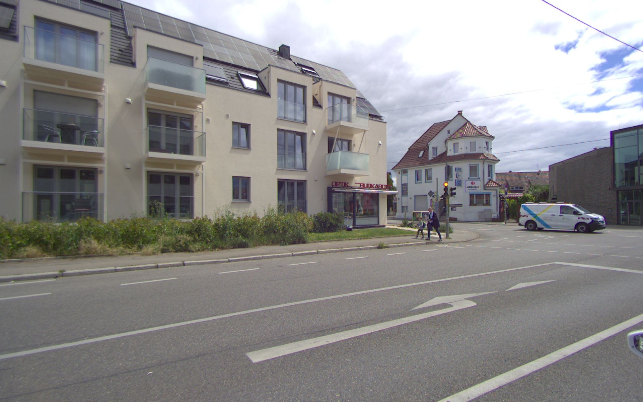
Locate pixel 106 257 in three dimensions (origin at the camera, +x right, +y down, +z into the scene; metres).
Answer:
(-6.16, 1.48, 9.33)

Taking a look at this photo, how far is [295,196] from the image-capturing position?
64.6 feet

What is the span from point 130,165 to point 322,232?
29.9 ft

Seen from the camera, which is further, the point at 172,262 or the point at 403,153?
the point at 403,153

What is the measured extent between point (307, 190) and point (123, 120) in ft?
32.7

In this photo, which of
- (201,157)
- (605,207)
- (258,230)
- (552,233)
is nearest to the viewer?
(258,230)

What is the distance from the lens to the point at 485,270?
8.25 metres

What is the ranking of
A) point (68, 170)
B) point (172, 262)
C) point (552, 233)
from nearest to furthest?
1. point (172, 262)
2. point (68, 170)
3. point (552, 233)

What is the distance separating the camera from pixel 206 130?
16391 mm

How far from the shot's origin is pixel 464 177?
134 feet

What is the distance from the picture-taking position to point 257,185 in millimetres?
17988

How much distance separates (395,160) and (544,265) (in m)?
41.6

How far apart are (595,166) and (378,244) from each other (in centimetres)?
3724

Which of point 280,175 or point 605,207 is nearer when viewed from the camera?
point 280,175

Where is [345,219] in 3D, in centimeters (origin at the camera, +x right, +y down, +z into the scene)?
(136, 100, 2065)

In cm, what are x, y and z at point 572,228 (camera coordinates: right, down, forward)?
(1710, 166, 2265)

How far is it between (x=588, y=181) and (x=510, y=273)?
4038 cm

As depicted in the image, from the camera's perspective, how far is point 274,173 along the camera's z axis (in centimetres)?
1858

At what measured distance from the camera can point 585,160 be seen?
126ft

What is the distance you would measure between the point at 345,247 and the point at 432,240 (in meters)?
5.72

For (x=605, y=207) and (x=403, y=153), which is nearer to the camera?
(x=605, y=207)

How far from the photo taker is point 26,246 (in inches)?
351

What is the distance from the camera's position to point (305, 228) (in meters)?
14.6
